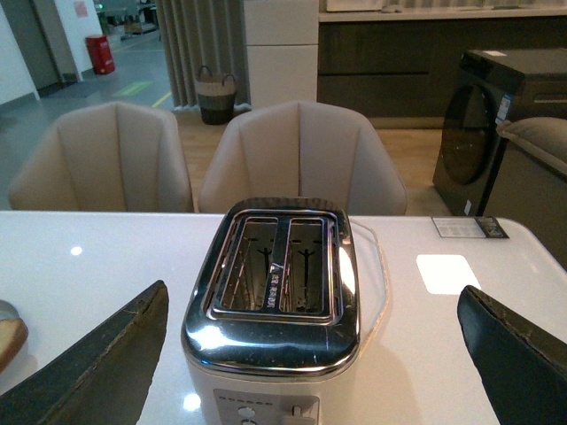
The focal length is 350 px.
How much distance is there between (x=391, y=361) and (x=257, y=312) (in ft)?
0.867

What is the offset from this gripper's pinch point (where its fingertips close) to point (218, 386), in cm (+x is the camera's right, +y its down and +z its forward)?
(-5.9, 11.1, 17.5)

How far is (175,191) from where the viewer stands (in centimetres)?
88.0

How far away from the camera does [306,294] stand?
0.459 m

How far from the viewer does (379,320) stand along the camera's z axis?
52.3 cm

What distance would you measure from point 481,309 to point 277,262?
27.4 centimetres

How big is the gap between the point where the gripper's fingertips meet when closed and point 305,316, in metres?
0.207

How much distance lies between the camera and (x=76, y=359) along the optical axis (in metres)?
0.069

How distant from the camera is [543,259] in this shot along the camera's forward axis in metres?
0.644

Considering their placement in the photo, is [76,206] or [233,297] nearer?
[233,297]

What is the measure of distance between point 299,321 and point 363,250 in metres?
0.397

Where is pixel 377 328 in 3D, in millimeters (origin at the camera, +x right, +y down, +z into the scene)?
(138, 164, 517)

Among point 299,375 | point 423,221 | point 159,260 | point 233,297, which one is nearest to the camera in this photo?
point 299,375

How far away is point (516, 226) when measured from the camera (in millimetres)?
728

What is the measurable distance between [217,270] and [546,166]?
4.817ft

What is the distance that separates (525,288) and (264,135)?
63.9 centimetres

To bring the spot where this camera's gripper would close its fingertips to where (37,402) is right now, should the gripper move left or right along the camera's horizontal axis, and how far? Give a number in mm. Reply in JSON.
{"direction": "left", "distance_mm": 49}

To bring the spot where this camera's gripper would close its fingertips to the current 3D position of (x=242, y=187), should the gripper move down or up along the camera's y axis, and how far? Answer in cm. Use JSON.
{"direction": "up", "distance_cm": 9.6}

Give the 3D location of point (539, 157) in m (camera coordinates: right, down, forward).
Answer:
(0.968, -0.225, 1.319)

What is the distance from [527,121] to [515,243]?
1.033 metres

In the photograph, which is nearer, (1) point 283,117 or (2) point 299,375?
(2) point 299,375

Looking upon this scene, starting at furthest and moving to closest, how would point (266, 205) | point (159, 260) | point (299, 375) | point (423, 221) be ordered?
1. point (423, 221)
2. point (159, 260)
3. point (266, 205)
4. point (299, 375)

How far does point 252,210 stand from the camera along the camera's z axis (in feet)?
1.428

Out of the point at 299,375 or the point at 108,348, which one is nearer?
the point at 108,348

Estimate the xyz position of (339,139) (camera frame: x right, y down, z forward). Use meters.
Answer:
(0.142, -0.196, 0.893)

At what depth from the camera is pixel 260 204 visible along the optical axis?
1.458 feet

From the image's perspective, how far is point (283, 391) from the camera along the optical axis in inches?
10.60
